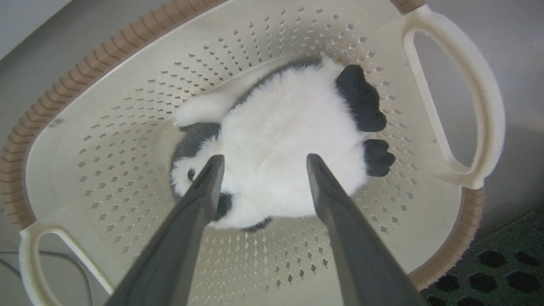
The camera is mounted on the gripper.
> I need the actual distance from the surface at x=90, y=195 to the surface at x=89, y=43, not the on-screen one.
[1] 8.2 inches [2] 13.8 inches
1
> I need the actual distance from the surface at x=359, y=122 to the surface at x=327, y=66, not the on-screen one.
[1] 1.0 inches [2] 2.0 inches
2
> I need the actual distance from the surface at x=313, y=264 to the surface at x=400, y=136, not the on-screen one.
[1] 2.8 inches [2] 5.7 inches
2
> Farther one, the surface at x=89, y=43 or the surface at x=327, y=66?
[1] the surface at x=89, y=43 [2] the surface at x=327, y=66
1
